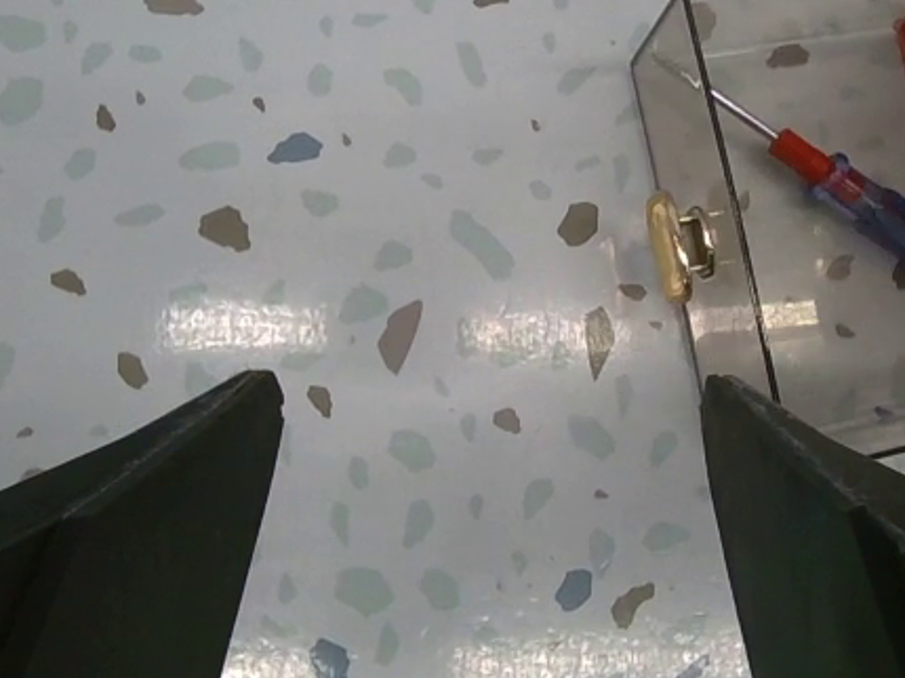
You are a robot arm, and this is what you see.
left or right to line up w/ the red-and-blue screwdriver?

Right.

